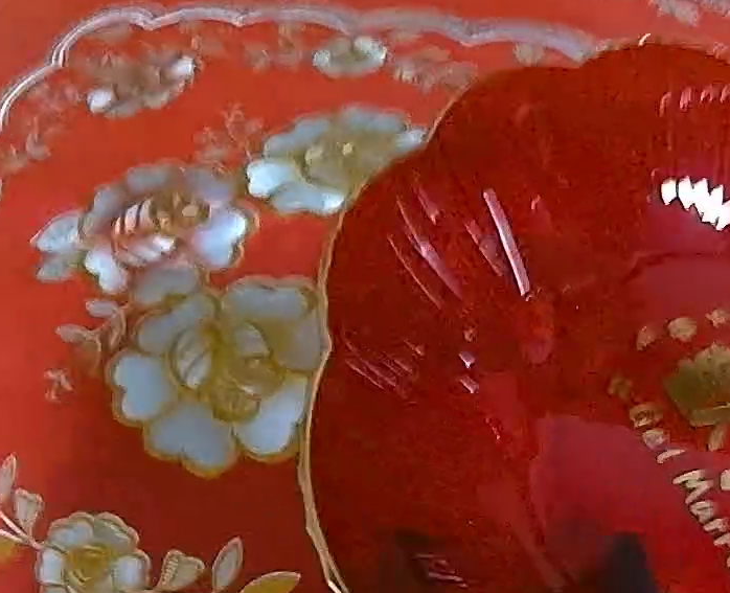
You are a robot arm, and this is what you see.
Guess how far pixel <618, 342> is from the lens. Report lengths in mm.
around 146 millimetres
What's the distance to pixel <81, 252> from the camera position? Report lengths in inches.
around 7.4 inches
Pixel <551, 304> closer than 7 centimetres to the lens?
no
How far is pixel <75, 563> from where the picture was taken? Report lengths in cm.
around 13.0 centimetres
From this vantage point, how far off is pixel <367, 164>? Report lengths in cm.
around 19.7 centimetres
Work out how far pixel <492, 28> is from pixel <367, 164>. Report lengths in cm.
around 9.7 centimetres
